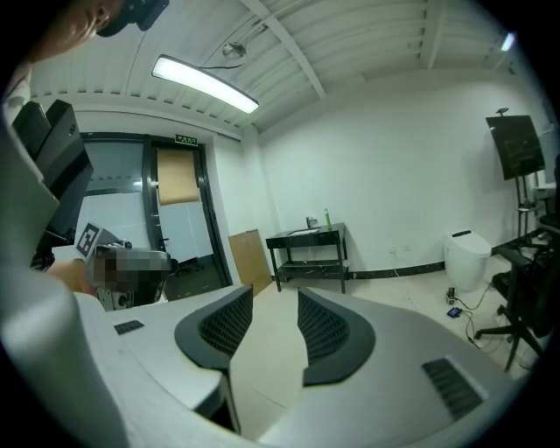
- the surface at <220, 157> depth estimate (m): 1.794
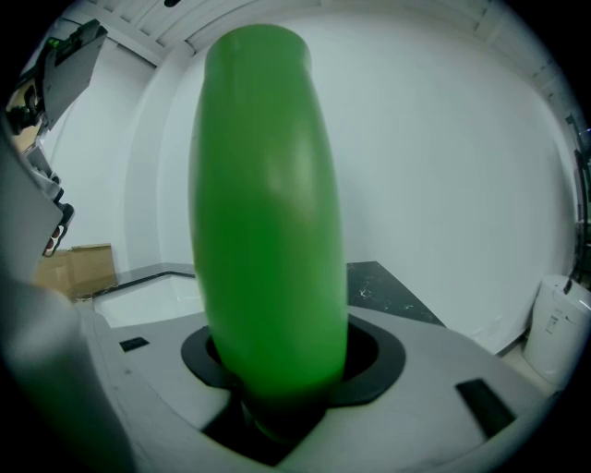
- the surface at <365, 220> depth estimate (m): 0.353
